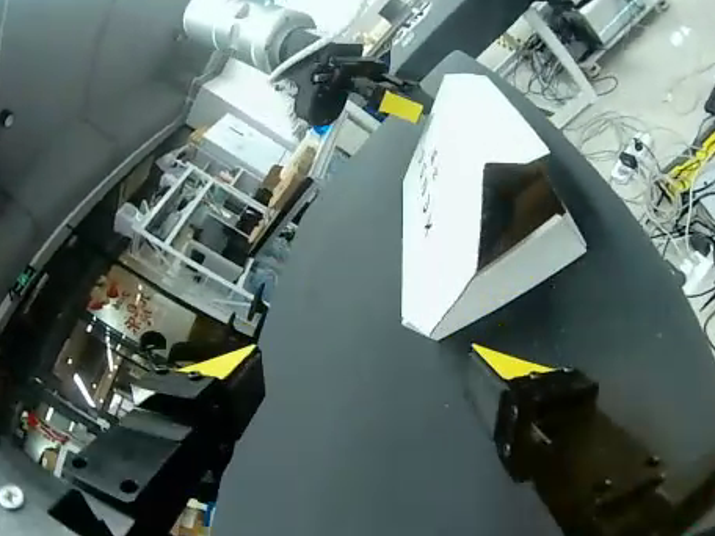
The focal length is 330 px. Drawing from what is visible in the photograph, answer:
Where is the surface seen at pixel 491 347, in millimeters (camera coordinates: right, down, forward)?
(96, 59, 220)

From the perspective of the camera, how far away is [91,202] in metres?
2.711

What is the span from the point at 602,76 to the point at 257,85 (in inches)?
189.49

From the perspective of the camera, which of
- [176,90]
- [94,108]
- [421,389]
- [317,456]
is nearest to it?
[421,389]

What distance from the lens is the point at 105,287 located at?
8.650ft

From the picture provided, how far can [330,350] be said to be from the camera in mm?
430

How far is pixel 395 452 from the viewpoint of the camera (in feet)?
0.789

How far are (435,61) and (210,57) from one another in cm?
435.7

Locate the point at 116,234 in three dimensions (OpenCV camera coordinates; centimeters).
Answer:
(-267.2, -30.5, 294.5)

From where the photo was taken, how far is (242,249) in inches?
134.70

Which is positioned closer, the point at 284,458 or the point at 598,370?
the point at 598,370

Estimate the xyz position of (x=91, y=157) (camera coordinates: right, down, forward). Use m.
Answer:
(-2.933, -1.120, 2.595)

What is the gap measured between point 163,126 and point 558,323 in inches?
198.29

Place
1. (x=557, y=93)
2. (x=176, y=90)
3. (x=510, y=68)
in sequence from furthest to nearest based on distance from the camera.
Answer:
(x=176, y=90), (x=510, y=68), (x=557, y=93)

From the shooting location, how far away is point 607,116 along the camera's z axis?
1.001m

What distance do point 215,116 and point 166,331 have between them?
319.4 centimetres

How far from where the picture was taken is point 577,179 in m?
0.209

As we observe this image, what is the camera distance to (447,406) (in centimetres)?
22.6

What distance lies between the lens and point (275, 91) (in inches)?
178.89

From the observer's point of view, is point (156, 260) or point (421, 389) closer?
point (421, 389)

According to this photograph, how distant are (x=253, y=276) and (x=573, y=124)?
3062 mm

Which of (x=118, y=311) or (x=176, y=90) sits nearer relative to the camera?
(x=118, y=311)

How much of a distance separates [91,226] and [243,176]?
6.628 ft
